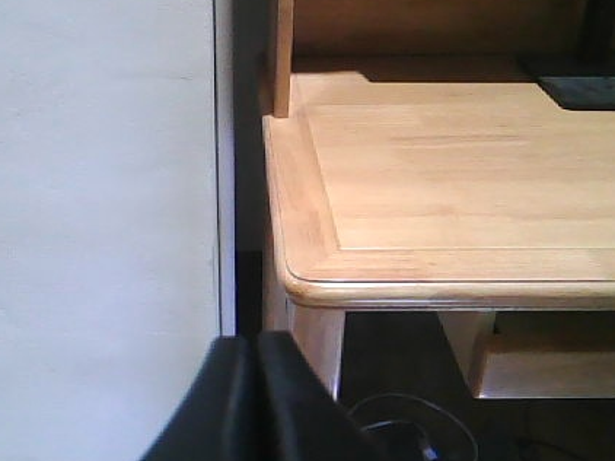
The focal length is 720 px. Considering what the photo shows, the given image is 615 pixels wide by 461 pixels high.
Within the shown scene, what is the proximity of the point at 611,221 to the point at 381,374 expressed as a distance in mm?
967

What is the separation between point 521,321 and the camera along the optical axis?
553 mm

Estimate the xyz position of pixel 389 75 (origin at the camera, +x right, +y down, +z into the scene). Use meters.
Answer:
(0.098, -0.186, 0.873)

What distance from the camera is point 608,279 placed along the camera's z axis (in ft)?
1.689

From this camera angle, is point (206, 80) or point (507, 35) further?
point (507, 35)

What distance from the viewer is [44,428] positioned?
0.925 meters

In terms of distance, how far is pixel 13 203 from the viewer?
0.763 meters

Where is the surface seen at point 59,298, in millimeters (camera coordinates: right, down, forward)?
(-290, 80, 829)

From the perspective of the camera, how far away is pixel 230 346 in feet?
0.367

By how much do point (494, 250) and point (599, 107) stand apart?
333 millimetres

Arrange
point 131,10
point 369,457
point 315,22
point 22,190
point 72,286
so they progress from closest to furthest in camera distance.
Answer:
point 369,457 → point 131,10 → point 22,190 → point 72,286 → point 315,22

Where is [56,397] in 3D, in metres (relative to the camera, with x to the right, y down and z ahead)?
(-0.317, 0.211, 0.902)

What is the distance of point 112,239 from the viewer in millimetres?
797

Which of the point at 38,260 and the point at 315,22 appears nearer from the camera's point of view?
the point at 38,260

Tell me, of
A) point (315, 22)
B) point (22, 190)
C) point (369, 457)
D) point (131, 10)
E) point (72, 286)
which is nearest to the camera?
point (369, 457)

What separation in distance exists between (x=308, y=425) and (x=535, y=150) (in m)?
0.643

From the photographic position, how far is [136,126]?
731mm

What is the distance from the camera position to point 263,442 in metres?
0.107

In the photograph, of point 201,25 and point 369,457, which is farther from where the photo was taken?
point 201,25

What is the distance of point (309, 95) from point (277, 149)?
0.502 feet

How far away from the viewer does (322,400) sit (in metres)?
0.096

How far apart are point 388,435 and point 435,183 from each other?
2.765ft

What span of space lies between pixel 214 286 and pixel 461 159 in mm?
330
